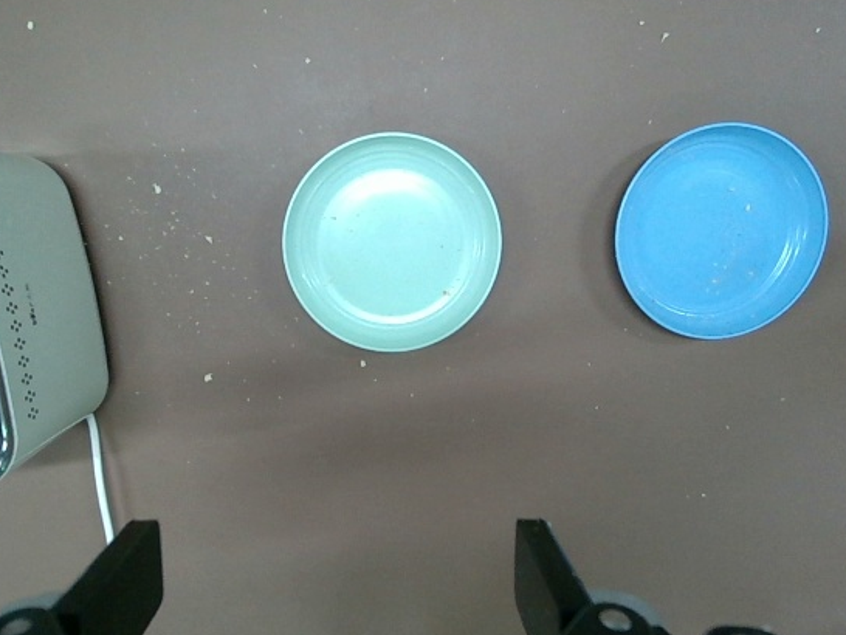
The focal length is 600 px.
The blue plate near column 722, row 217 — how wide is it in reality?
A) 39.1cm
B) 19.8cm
B
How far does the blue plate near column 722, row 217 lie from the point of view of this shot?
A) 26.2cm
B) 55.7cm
B
